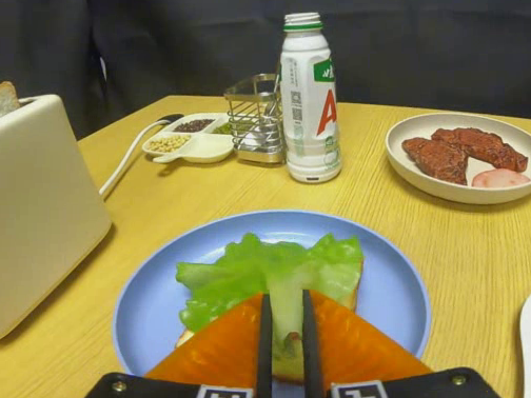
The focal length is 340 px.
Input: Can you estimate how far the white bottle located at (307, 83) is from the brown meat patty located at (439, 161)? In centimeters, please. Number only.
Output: 18.3
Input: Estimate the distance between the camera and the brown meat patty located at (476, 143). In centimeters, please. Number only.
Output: 38.9
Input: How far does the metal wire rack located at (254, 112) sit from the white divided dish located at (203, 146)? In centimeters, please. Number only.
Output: 11.3
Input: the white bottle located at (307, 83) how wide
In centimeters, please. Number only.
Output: 5.7
